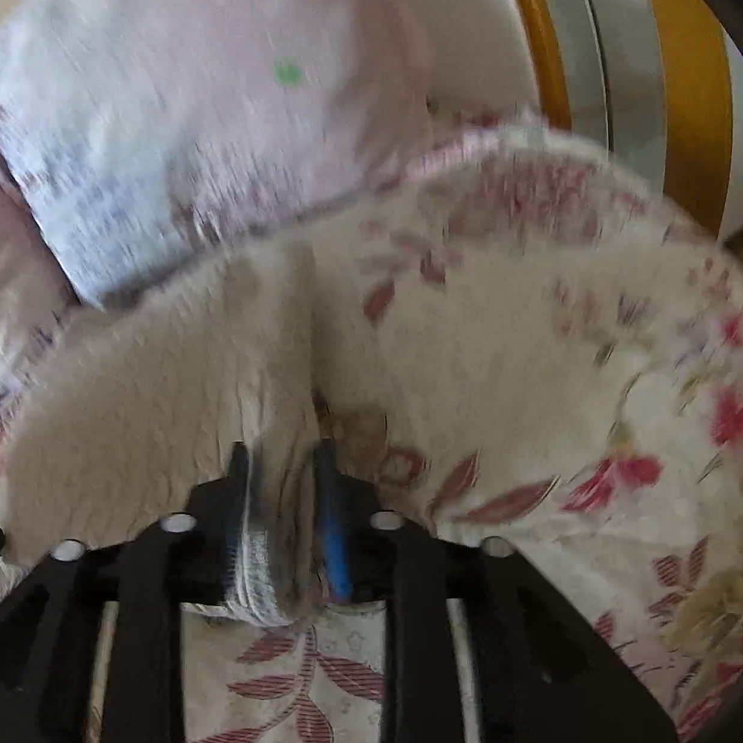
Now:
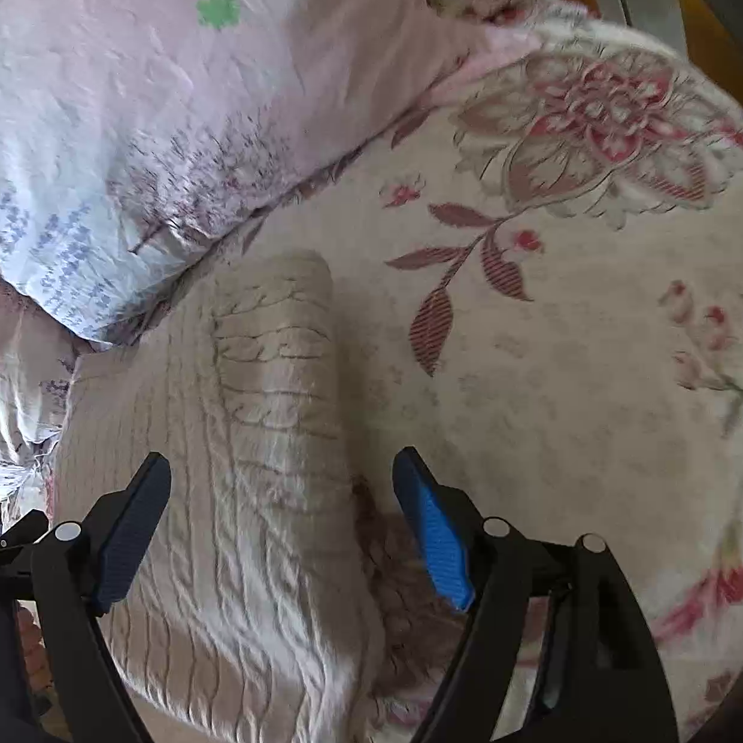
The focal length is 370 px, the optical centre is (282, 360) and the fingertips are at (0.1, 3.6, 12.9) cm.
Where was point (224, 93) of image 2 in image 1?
[272, 130]
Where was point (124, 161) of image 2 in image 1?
[185, 153]
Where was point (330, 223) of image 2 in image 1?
[319, 238]
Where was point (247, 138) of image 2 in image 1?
[276, 166]
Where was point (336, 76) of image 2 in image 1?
[348, 142]
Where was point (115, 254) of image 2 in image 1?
[145, 227]
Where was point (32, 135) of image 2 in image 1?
[124, 107]
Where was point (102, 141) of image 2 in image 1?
[177, 132]
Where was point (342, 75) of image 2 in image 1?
[352, 142]
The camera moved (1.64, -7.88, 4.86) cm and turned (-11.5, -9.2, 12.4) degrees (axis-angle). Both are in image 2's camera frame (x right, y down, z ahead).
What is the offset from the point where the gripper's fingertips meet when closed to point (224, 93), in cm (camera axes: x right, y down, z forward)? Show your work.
Same point in image 1: (272, 130)
Lens distortion: large, but it has little effect on this depth
Corrected for the turn = (272, 130) rotated by (11.5, 9.2, -12.4) degrees = (268, 14)
Disparity in y = 14 - 93 = -79 px
Pixels from centre = 14 - 360 = -346 px
Depth = (focal length * move down - pixels from centre * move ahead) / disparity = (370 * (-7.88) - (-346) * 4.86) / (-79) = (-2915.6 - (-1681.56)) / (-79) = -1234.04 / (-79) = 15.6 cm
Right of the camera ≈ -3.1 cm
Down from the camera ≈ -14.1 cm
Offset = (right, down, depth) - fingertips = (-3.1, -14.1, 15.6) - (0.1, 3.6, 12.9) = (-3.2, -17.7, 2.7) cm
Between the fingers? no
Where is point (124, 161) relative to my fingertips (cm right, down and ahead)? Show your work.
Same point in image 1: (185, 153)
Lens distortion: large, but it has little effect on this depth
Corrected for the turn = (185, 153) rotated by (11.5, 9.2, -12.4) degrees = (183, 77)
Disparity in y = 77 - 161 = -84 px
Pixels from centre = 77 - 360 = -283 px
Depth = (focal length * move down - pixels from centre * move ahead) / disparity = (370 * (-7.88) - (-283) * 4.86) / (-84) = (-2915.6 - (-1375.38)) / (-84) = -1540.22 / (-84) = 18.3 cm
Right of the camera ≈ -9.4 cm
Down from the camera ≈ -11.9 cm
Offset = (right, down, depth) - fingertips = (-9.4, -11.9, 18.3) - (0.1, 3.6, 12.9) = (-9.5, -15.5, 5.4) cm
Between the fingers? no
